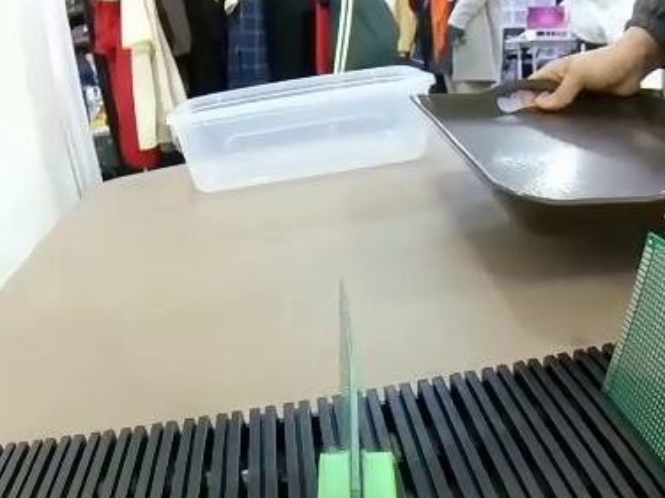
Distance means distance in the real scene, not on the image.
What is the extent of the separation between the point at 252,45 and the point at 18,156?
78.8cm

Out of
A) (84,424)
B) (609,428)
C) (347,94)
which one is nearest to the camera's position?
(609,428)

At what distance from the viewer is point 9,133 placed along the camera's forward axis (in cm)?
176.8

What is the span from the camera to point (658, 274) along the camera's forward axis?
0.752ft

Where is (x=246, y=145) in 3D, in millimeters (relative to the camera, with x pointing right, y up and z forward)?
(-101, 123, 744)

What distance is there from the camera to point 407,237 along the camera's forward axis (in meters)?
0.537

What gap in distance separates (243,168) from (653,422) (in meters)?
0.612

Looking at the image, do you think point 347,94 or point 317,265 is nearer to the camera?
point 317,265

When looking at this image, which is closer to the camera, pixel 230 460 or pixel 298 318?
pixel 230 460

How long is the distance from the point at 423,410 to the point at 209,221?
0.431 meters

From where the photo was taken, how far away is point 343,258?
0.510 meters

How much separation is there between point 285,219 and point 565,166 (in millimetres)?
276

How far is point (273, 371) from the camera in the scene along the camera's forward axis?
0.354 meters

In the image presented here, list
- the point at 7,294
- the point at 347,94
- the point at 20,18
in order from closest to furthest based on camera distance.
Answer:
the point at 7,294 < the point at 347,94 < the point at 20,18

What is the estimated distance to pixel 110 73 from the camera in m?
1.998

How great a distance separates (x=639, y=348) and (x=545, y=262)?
21.6cm

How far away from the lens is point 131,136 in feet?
6.712

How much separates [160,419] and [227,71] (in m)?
1.758

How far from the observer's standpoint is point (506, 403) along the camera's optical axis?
0.869ft

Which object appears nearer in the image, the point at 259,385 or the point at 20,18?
the point at 259,385

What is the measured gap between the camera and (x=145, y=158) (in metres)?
2.057

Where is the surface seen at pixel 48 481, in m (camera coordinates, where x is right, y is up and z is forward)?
(-0.126, -0.099, 0.248)

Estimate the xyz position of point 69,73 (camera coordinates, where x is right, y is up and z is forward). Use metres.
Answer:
(-0.929, 0.640, 2.087)
